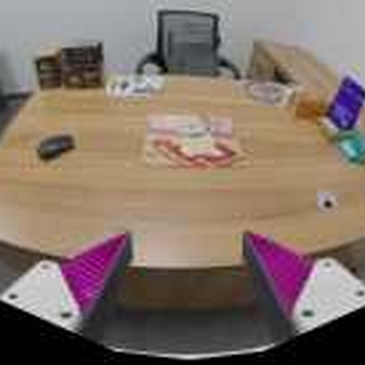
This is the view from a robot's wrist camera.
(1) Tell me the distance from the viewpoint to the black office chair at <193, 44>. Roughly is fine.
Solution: About 1263 millimeters.
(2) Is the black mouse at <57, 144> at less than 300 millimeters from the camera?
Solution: No
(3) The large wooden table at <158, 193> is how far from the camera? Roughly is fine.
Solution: The depth is 509 millimeters.
